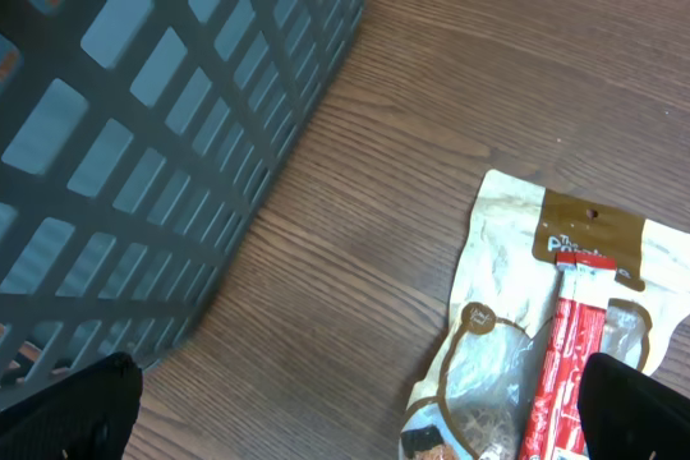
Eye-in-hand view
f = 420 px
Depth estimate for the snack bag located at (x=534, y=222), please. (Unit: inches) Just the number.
11.5
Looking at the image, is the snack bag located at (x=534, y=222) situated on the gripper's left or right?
right
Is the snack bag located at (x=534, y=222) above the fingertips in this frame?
yes
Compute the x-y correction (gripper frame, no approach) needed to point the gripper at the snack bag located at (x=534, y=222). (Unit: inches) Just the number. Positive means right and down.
5.0, 2.0
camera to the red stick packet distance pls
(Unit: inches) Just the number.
9.2
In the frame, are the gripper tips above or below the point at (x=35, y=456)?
above
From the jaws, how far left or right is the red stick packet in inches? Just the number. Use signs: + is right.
4.5
